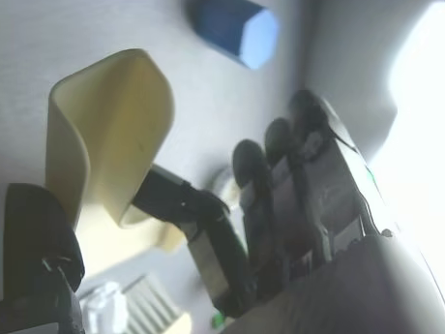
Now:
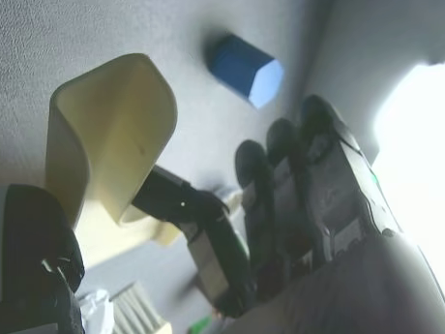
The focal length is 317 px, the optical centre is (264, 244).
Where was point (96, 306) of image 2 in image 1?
[106, 299]
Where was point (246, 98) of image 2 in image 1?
[237, 58]
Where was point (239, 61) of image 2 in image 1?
[226, 15]
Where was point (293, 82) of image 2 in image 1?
[295, 43]
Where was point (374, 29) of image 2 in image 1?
out of view
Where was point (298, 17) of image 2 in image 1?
out of view
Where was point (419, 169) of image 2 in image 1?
[444, 125]
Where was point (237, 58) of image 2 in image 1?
[224, 13]
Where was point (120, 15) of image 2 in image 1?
out of view
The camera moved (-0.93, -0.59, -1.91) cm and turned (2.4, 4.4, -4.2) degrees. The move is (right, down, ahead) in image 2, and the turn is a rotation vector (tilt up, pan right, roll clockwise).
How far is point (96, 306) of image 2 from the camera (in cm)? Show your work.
In image 1: (106, 299)
Lens distortion: small
Corrected for the turn = (106, 299) rotated by (-2.4, -4.4, 4.2) degrees = (69, 302)
Parallax in x = 69 - 96 = -27 px
Pixels from centre = 69 - 264 = -195 px
Depth = (focal length × move right - pixels from centre × move ahead) / parallax = (317 × (-0.93) - (-195) × (-1.91)) / (-27) = (-294.81 - 372.45) / (-27) = -667.26 / (-27) = 24.7 cm
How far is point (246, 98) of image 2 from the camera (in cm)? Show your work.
In image 1: (237, 58)
Lens distortion: small
Corrected for the turn = (237, 58) rotated by (-2.4, -4.4, 4.2) degrees = (226, 72)
Parallax in y = 72 - 98 = -26 px
Pixels from centre = 72 - 244 = -172 px
Depth = (focal length × move down - pixels from centre × move ahead) / parallax = (317 × (-0.59) - (-172) × (-1.91)) / (-26) = (-187.03 - 328.52) / (-26) = -515.55 / (-26) = 19.8 cm
